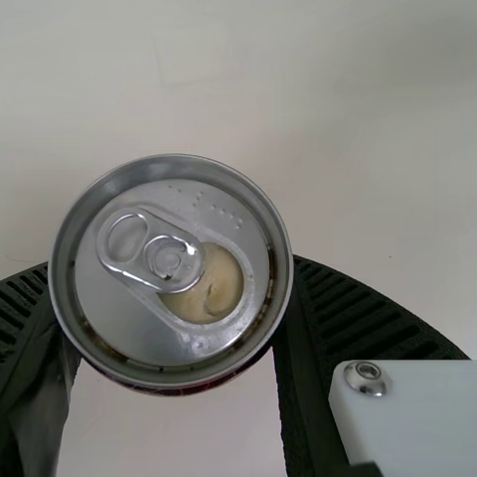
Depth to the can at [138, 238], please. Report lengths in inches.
4.1
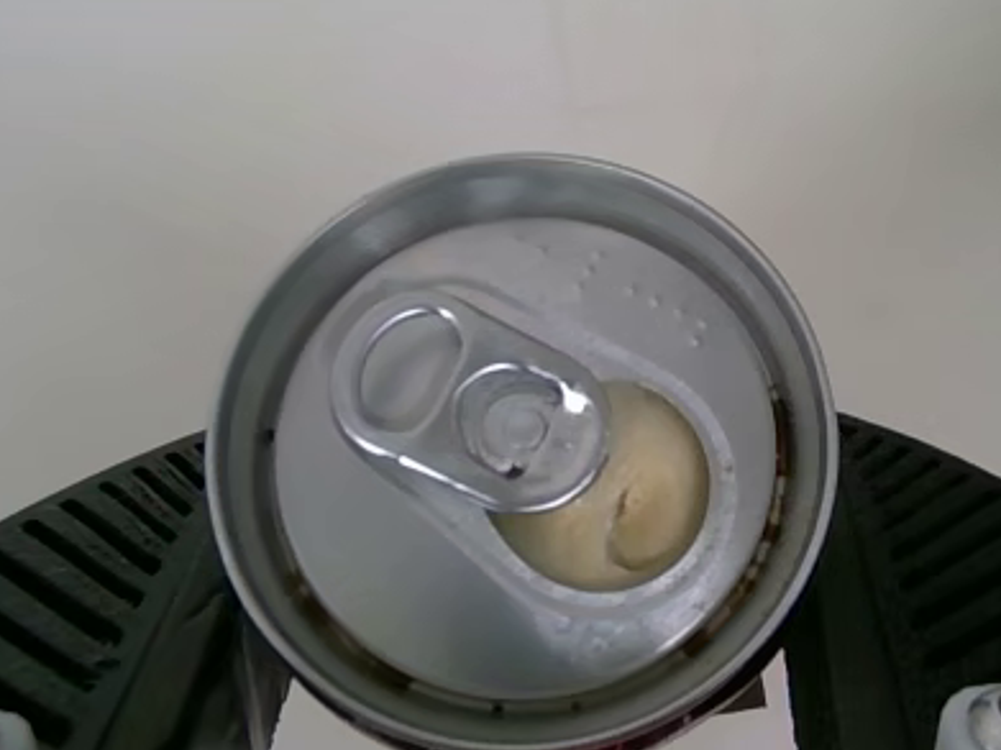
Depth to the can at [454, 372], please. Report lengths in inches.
4.0
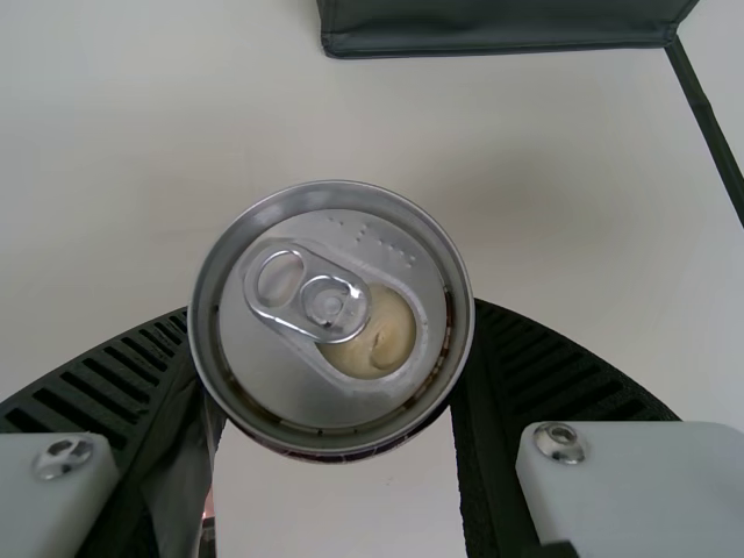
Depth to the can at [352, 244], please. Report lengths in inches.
4.3
